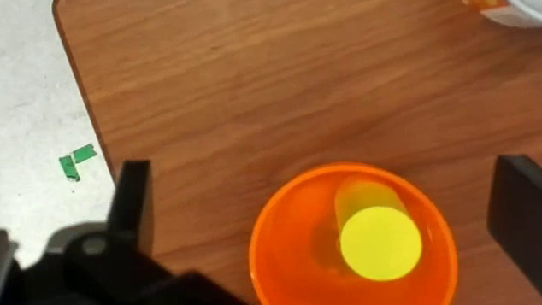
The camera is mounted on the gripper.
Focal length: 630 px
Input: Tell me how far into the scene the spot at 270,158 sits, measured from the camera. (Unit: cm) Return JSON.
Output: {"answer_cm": 31.8}
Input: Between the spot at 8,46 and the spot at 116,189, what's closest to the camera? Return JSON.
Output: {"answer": "spot at 116,189"}
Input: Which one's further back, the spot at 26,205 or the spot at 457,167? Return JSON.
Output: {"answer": "spot at 26,205"}
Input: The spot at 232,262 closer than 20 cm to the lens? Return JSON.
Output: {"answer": false}
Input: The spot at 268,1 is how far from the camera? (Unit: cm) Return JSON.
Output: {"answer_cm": 30.5}
